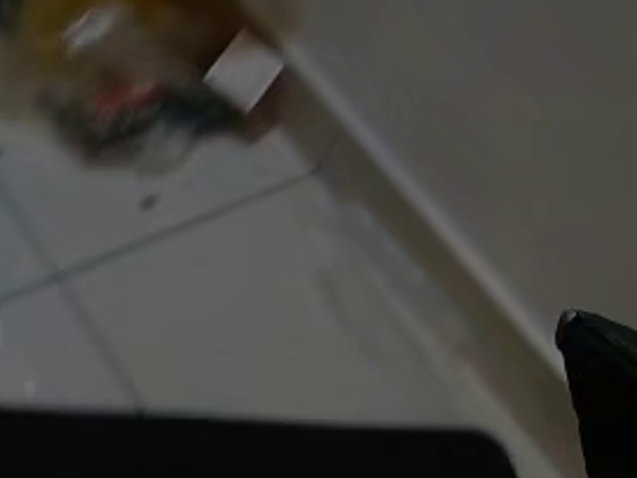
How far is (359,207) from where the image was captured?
109.9 centimetres

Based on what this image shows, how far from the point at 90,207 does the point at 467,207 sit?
396 millimetres

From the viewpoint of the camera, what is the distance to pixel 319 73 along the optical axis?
3.541 ft

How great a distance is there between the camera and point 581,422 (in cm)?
11.0

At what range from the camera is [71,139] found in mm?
1011

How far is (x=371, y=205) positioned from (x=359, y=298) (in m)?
0.11

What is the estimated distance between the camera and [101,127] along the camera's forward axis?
1004mm

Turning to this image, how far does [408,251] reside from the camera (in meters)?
1.07

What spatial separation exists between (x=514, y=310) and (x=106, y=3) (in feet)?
1.76

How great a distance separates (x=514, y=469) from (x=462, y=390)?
0.316 ft

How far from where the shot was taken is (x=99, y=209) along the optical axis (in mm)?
975

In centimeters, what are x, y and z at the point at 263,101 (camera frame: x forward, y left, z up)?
(112.6, 6.8, 16.5)

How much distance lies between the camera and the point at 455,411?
39.49 inches

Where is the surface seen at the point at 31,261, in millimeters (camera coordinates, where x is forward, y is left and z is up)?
(906, 285, -22)

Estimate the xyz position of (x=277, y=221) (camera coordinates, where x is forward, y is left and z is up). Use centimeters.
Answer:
(106.6, 4.9, 2.1)

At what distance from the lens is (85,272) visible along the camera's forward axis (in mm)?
924

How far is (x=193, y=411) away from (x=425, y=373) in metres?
0.27
